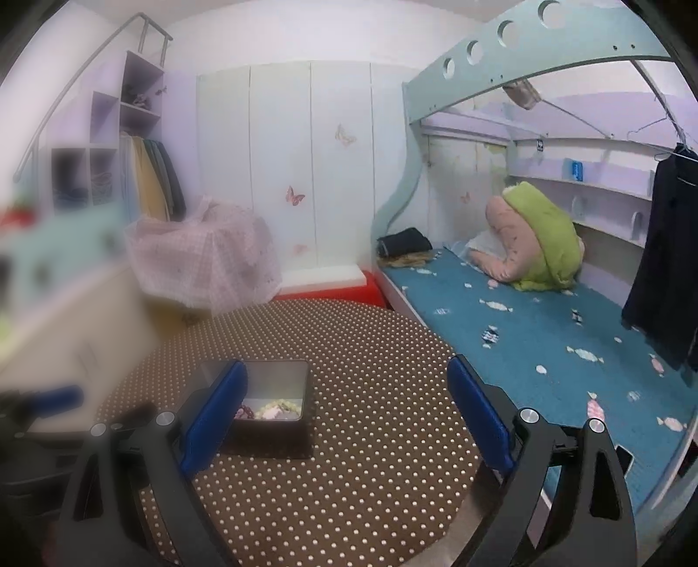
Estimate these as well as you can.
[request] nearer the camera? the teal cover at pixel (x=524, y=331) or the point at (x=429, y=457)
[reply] the point at (x=429, y=457)
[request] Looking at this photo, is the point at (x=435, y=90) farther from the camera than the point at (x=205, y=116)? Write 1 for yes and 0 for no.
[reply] 0
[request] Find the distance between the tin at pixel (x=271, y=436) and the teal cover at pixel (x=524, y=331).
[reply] about 1.02 m
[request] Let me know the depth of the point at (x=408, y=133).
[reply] about 1.55 m
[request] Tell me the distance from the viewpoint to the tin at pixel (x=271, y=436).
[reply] about 0.23 m
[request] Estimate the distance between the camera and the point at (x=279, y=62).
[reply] about 1.27 m
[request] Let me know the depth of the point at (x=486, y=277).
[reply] about 1.41 m
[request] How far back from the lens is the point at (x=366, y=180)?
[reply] about 1.68 m
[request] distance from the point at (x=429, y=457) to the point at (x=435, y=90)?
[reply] about 1.54 m
